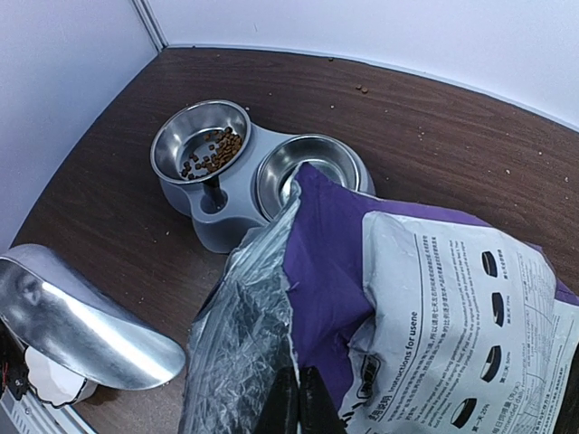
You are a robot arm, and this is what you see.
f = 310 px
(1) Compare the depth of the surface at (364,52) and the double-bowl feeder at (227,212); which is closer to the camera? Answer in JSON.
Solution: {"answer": "double-bowl feeder at (227,212)"}
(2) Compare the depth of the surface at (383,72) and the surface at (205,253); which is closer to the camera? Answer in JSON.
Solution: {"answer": "surface at (205,253)"}
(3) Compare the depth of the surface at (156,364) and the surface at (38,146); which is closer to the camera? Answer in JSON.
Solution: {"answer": "surface at (156,364)"}
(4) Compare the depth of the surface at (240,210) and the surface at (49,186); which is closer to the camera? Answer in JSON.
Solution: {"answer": "surface at (240,210)"}
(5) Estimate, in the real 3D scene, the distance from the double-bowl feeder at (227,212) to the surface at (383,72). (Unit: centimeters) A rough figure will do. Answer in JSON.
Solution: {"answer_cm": 37}
